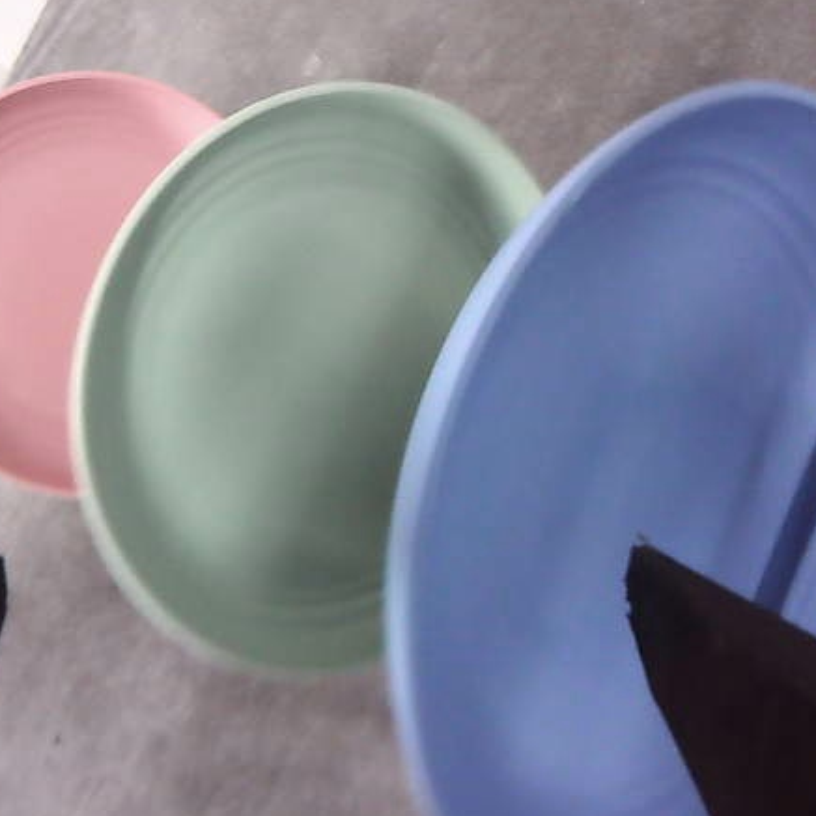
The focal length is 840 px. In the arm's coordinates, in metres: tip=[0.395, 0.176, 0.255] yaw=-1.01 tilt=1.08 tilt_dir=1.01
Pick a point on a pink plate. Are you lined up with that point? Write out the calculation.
Pink plate: at (23, 266)
Spot straight below the gripper: (745, 751)
Gap right in the image ≈ -0.236 m
Gap up in the image ≈ 0.217 m
Image right, in the arm's axes = (cos(yaw), sin(yaw)) = (cos(-1.01), sin(-1.01)) = (0.532, -0.847)
Image up, in the arm's axes = (-sin(yaw), cos(yaw)) = (0.847, 0.532)
Move = gap right × image right + gap up × image up = -0.236 × (0.532, -0.847) + 0.217 × (0.847, 0.532) = (0.058, 0.315) m
New position = tip + move = (0.395, 0.176) + (0.058, 0.315) = (0.453, 0.491) m
Length of the move = √(0.058² + 0.315²) = 0.320 m
Lined up (within 0.02 m)? 0.320 ≥ 0.02, so no
